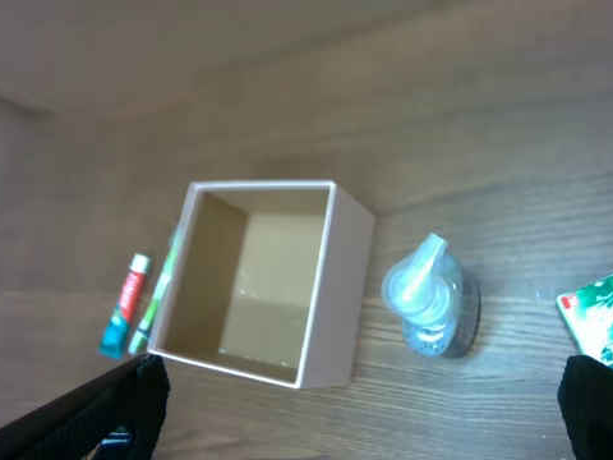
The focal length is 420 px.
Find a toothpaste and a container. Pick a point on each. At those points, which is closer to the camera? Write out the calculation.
Toothpaste: at (113, 343), depth ≈ 57.7 cm
Container: at (257, 321), depth ≈ 49.8 cm
Depths: 49.8 < 57.7
Closer to the camera: container
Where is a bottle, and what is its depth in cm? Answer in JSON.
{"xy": [428, 293], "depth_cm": 27.5}
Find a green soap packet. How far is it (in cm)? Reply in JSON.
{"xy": [598, 308], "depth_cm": 33.5}
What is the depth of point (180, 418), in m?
0.502
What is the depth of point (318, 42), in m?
0.589
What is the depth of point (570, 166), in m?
0.401
